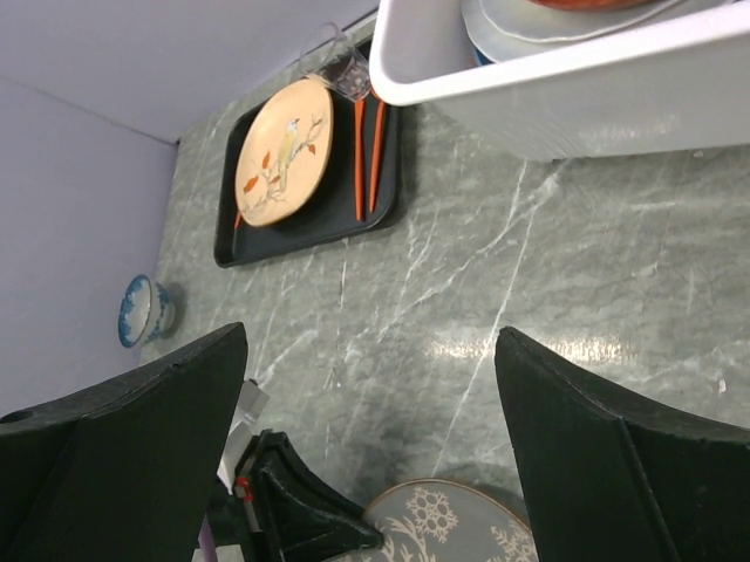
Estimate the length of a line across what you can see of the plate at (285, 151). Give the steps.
Physical size ≈ 19.7 cm
Edge pixels: (264, 225), (305, 80)
Apparent size = √((305 - 264)² + (225 - 80)²) = 151 px
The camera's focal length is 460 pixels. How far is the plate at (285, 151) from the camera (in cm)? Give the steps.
Depth = focal length · physical size / apparent size = 460 · 19.7 / 151 = 60.0 cm
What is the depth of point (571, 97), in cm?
23.8
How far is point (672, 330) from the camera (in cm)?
29.7
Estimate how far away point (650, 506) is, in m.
0.061
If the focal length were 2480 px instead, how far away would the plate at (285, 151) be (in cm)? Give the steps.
Depth = focal length · physical size / apparent size = 2480 · 19.7 / 151 = 323.5 cm
